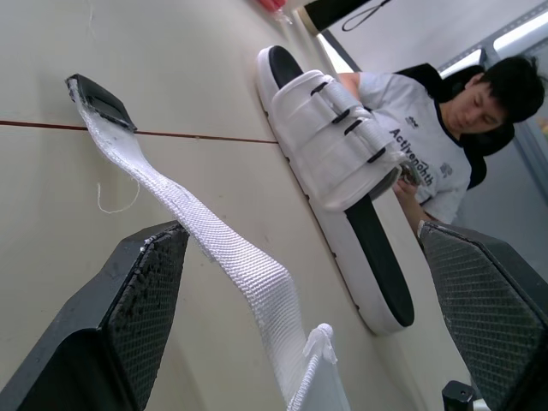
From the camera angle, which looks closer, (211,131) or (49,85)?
(49,85)

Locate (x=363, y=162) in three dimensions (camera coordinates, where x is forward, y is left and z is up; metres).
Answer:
(0.252, -0.066, 0.033)

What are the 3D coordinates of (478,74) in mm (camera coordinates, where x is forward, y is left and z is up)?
(1014, -620, 406)

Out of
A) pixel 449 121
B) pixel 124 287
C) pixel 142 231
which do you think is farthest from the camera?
pixel 449 121

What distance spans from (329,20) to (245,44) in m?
0.312

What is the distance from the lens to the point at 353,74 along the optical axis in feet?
3.395

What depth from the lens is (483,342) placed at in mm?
71

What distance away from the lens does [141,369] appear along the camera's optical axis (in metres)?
0.067

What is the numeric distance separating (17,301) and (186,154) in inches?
3.91

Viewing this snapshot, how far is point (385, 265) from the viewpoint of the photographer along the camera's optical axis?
278 mm

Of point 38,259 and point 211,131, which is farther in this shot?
point 211,131

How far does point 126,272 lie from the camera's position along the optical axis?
6.6cm

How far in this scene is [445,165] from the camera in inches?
41.10

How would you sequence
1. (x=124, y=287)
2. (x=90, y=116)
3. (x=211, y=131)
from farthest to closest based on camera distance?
1. (x=211, y=131)
2. (x=90, y=116)
3. (x=124, y=287)

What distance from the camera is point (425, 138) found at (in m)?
1.027

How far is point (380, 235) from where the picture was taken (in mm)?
303

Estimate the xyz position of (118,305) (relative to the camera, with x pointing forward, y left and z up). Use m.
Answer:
(0.060, 0.028, -0.018)

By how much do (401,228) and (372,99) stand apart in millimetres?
627

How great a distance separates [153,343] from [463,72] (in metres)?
1.255

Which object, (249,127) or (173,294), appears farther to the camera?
(249,127)

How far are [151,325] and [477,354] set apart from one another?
2.84 inches

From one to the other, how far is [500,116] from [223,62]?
0.982 metres

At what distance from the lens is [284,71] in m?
0.278
